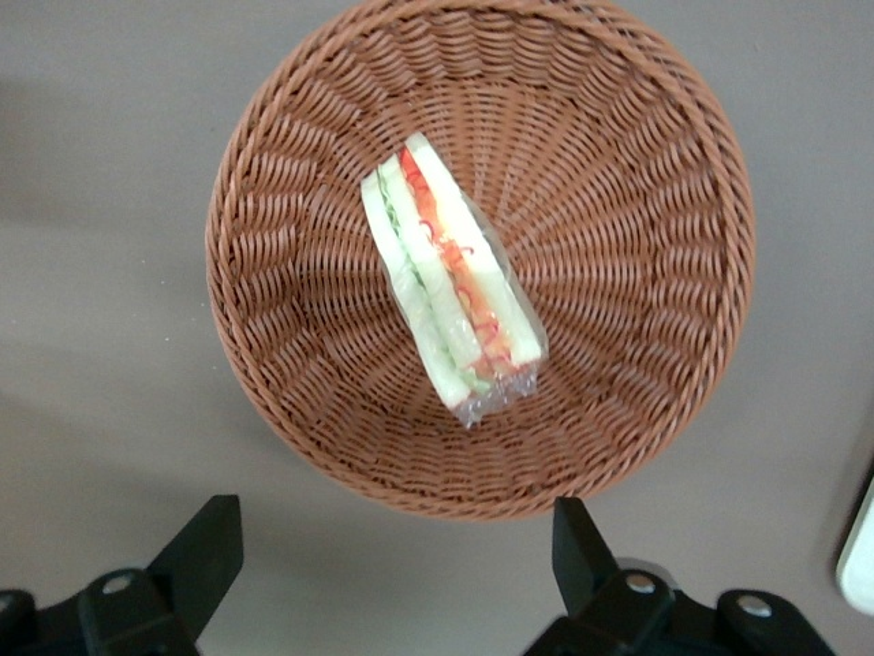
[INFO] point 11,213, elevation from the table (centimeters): 0.0
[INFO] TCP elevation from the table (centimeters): 19.1
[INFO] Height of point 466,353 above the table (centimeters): 12.4
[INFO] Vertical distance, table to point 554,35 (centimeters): 4.3
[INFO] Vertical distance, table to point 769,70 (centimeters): 0.0
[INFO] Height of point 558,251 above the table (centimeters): 1.7
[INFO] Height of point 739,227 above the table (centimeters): 5.7
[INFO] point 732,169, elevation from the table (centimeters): 5.7
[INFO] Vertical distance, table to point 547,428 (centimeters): 1.8
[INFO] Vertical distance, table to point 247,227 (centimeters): 4.2
